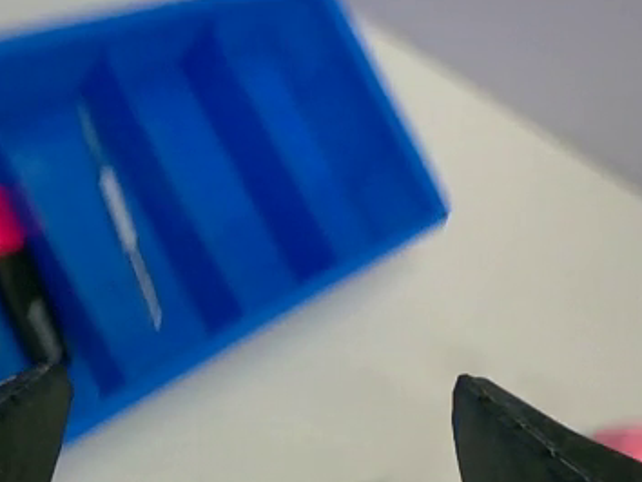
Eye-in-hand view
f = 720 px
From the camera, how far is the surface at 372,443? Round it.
51 cm

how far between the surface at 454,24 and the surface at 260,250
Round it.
29 cm

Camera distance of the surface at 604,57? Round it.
65 cm

